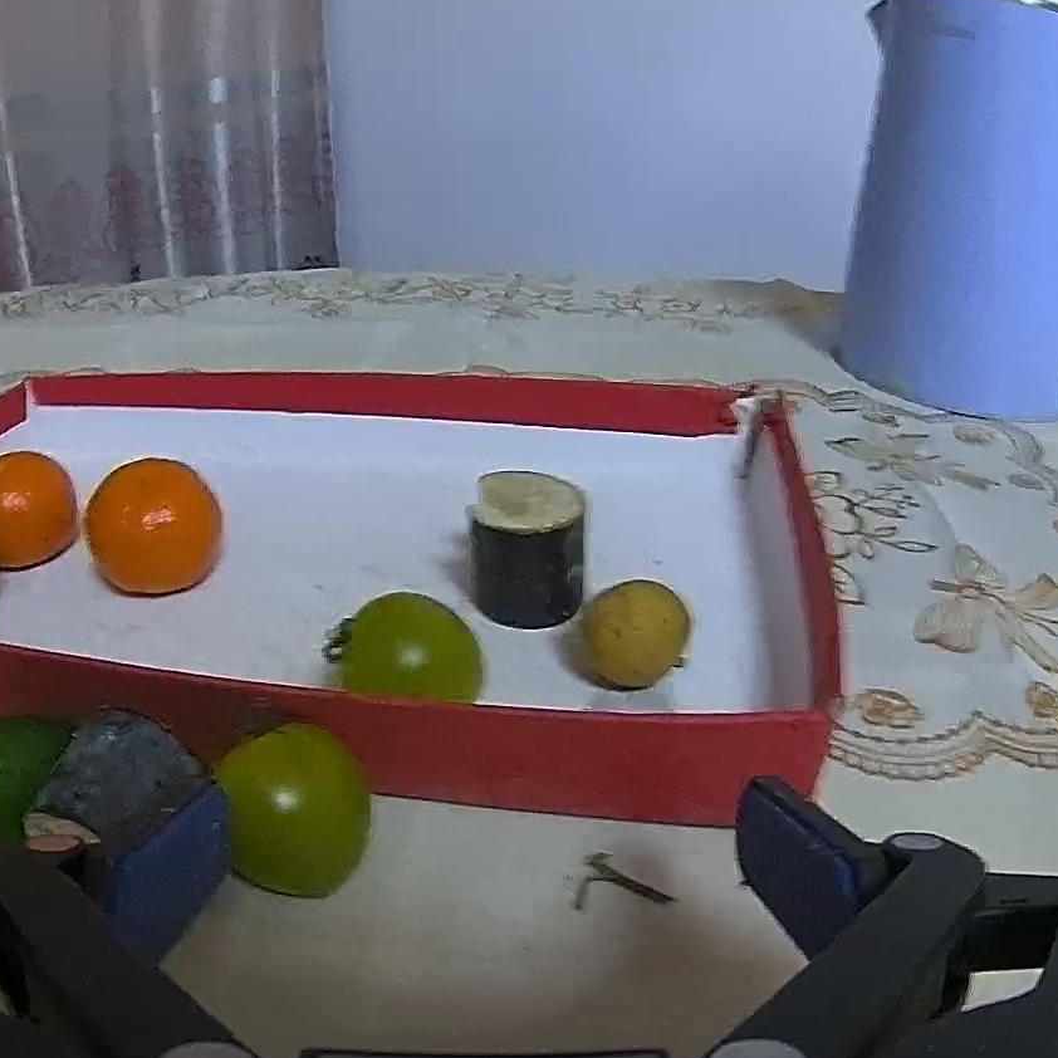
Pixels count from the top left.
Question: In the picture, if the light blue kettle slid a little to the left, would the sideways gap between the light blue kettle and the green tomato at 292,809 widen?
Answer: no

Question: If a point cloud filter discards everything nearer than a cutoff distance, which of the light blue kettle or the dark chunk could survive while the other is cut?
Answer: the light blue kettle

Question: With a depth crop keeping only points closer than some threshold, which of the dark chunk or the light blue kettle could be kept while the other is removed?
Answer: the dark chunk

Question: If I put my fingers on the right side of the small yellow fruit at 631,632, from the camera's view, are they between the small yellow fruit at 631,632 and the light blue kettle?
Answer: yes

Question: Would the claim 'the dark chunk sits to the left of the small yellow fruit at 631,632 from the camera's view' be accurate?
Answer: yes

